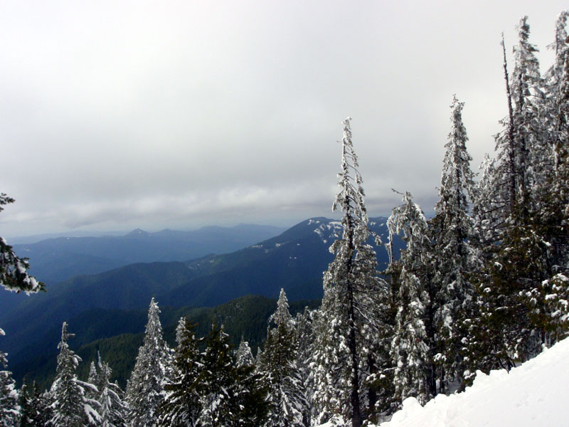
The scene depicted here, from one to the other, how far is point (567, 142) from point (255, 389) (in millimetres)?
20027

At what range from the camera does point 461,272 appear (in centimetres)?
1435

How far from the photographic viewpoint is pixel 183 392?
15.6 m

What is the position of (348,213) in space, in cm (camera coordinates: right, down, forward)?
(324, -2, 1453)

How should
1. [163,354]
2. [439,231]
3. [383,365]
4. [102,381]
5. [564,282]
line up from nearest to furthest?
[564,282]
[439,231]
[383,365]
[163,354]
[102,381]

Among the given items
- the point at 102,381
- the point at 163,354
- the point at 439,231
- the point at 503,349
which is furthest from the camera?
the point at 102,381

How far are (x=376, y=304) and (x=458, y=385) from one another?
1015cm

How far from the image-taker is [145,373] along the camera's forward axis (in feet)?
79.2

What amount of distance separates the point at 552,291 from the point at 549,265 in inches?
93.4

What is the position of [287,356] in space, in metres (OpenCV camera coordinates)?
(0.25, 11.13, 22.25)

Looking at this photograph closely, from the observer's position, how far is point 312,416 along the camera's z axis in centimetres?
2356

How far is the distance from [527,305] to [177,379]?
1720cm

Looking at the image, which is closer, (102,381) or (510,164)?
(510,164)

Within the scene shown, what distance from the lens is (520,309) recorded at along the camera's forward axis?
1230cm

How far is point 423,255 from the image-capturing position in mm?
14719

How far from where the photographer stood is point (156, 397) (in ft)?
78.9

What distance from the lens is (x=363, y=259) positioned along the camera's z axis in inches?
581

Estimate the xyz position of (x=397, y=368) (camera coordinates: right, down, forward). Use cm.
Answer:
(586, 808, 1481)

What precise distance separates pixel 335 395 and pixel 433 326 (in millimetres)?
6604

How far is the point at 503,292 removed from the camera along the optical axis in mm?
12461

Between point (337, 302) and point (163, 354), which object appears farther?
point (163, 354)

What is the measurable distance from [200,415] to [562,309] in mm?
16639

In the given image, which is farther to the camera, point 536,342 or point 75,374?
point 75,374
